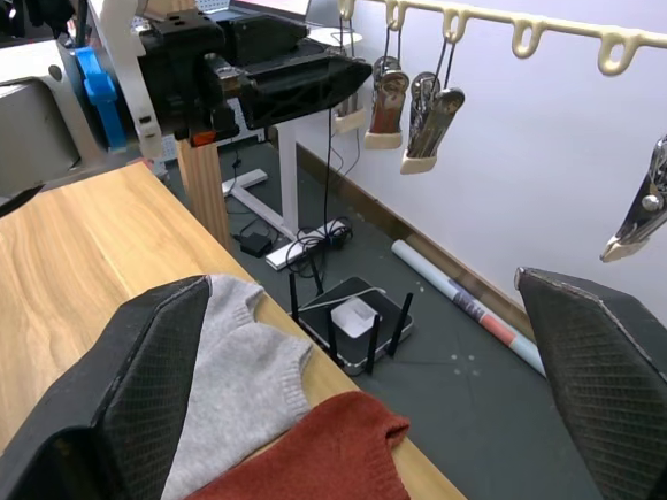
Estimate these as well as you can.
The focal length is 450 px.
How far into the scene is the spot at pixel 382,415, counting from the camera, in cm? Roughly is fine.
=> 31 centimeters.
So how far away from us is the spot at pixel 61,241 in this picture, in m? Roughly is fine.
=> 0.46 meters.
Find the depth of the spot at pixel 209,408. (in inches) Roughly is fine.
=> 12 inches.
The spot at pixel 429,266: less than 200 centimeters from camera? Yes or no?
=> Yes.
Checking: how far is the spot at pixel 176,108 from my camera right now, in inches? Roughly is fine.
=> 8 inches.
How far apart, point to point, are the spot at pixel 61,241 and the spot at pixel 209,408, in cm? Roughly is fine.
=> 27 centimeters.
